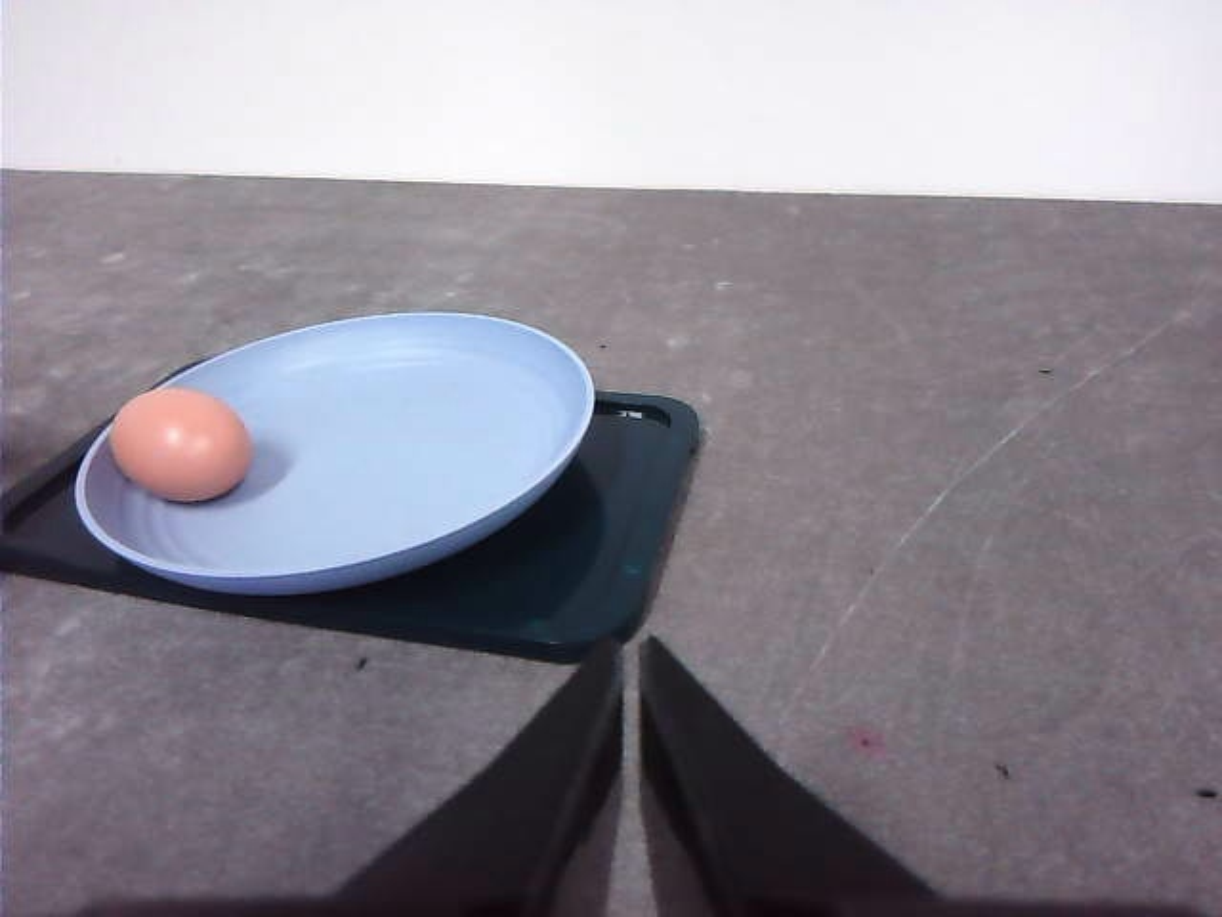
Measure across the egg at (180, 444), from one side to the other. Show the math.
True size ≈ 4.5 cm
Edges: (180, 388), (180, 501)
Apparent size = 501 - 388 = 113 px
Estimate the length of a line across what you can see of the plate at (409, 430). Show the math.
True size ≈ 18.8 cm
Edges: (83, 518), (593, 391)
Apparent size = sqrt((593 - 83)^2 + (518 - 391)^2) = 526 px
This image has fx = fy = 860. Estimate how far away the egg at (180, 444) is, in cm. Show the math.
Depth = focal length * true size / apparent size = 860 * 4.5 / 113 = 34.2 cm
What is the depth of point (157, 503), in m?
0.339
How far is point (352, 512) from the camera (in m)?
0.335
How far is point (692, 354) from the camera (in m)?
0.460
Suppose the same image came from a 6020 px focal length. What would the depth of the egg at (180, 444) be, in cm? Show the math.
Depth = focal length * true size / apparent size = 6020 * 4.5 / 113 = 239.7 cm
